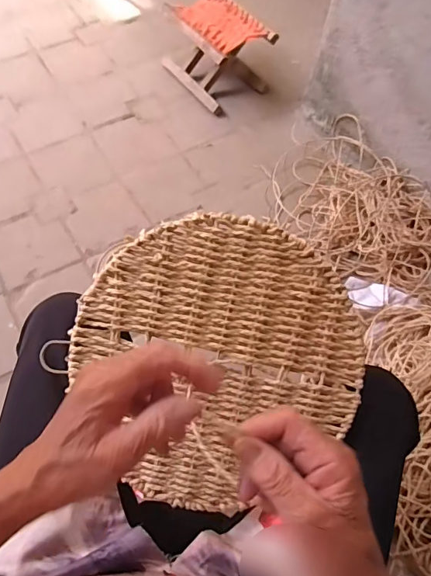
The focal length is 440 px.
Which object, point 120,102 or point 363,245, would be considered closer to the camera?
point 363,245

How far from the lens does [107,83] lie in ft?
4.86

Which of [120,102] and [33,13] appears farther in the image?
[33,13]

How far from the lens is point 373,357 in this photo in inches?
42.12

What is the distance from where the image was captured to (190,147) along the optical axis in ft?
4.62

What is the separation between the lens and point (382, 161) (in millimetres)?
1319

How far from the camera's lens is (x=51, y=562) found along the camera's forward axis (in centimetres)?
36.6

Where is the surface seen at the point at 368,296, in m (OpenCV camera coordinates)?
(0.397, 0.029, 1.159)

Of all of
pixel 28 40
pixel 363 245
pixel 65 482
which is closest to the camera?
pixel 65 482

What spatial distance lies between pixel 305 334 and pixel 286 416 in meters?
0.17

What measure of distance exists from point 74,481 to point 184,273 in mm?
228

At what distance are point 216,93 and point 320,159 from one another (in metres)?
0.41

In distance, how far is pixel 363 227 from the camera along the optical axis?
1.25 meters

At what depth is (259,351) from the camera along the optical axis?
0.42 m

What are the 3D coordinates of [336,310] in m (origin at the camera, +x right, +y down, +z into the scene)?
(0.118, 0.023, 0.434)

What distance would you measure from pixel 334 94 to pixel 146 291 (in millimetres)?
1186

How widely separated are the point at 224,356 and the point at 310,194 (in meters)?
1.01

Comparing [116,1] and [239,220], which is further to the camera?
[116,1]

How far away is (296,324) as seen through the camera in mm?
429

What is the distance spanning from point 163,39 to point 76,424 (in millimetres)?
1650

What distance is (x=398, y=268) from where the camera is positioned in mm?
1203

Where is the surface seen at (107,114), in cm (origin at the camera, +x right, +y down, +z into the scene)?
(-33.8, -53.1, 142.8)

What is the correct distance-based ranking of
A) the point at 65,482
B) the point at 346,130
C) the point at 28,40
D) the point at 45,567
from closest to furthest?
the point at 65,482
the point at 45,567
the point at 346,130
the point at 28,40
